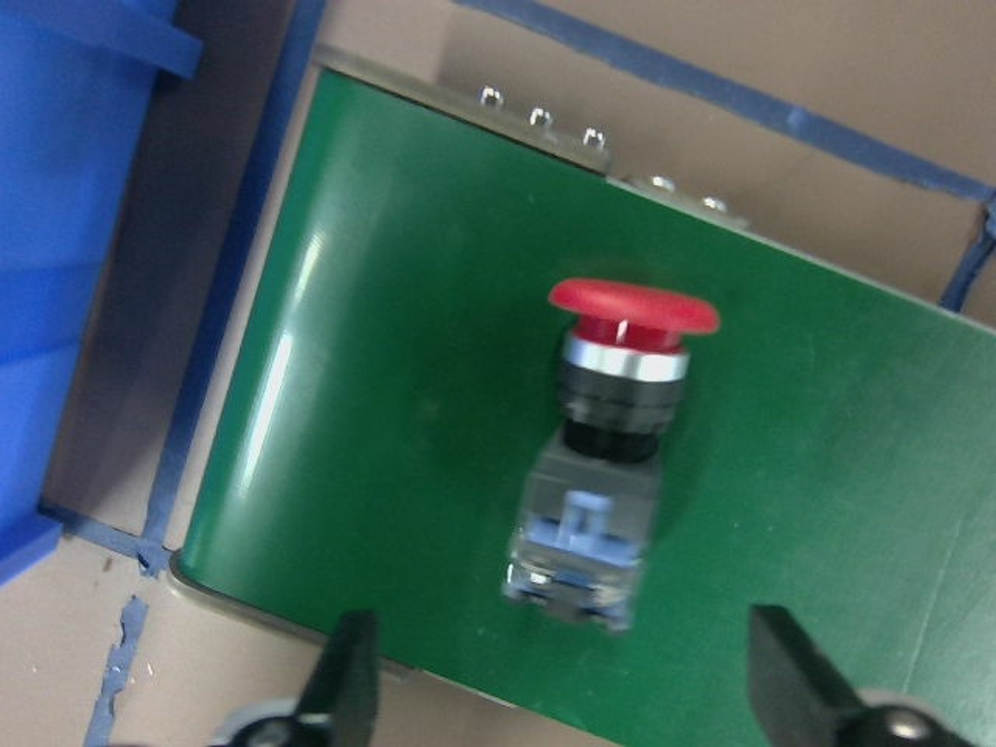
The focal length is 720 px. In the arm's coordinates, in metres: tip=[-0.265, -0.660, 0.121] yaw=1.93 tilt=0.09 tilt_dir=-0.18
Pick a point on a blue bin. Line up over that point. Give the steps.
Blue bin: at (81, 61)
Where the gripper would land: (553, 548)
Offset right in the image ≈ -0.133 m
Offset up in the image ≈ 0.139 m
Image right, in the arm's axes = (cos(yaw), sin(yaw)) = (cos(1.93), sin(1.93)) = (-0.352, 0.936)
Image up, in the arm's axes = (-sin(yaw), cos(yaw)) = (-0.936, -0.352)
Move = offset right × image right + offset up × image up = -0.133 × (-0.352, 0.936) + 0.139 × (-0.936, -0.352) = (-0.083, -0.173) m
New position = tip + move = (-0.265, -0.660) + (-0.083, -0.173) = (-0.348, -0.833) m
Length of the move = √((-0.083)² + (-0.173)²) = 0.192 m
Lined up already (within 0.02 m)? 0.192 ≥ 0.02, so no
